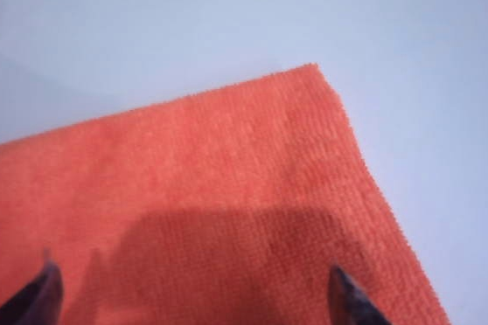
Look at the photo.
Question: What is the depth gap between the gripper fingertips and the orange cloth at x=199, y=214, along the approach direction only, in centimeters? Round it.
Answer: 4

